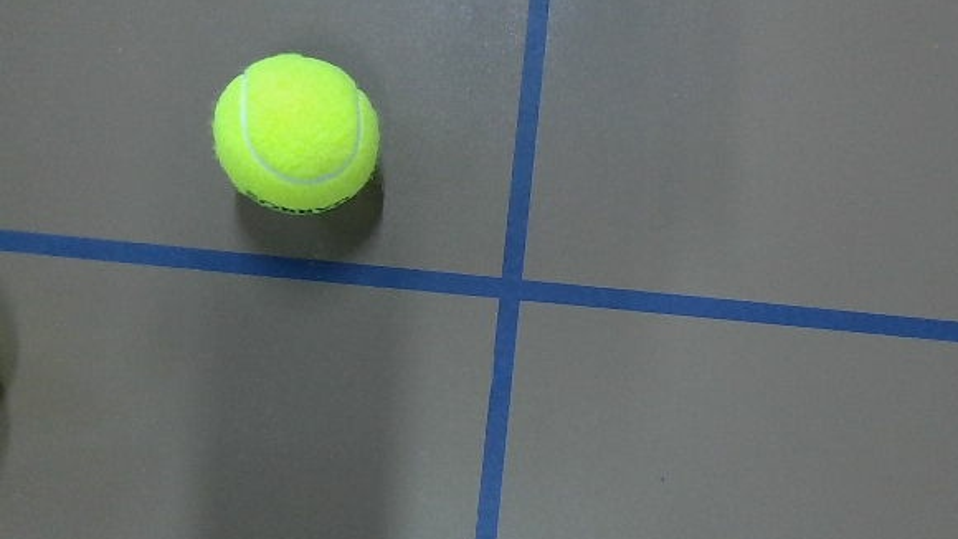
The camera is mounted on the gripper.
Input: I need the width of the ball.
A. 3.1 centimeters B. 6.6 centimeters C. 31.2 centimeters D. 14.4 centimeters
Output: B. 6.6 centimeters
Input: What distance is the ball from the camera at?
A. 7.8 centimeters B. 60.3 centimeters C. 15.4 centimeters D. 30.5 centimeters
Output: D. 30.5 centimeters
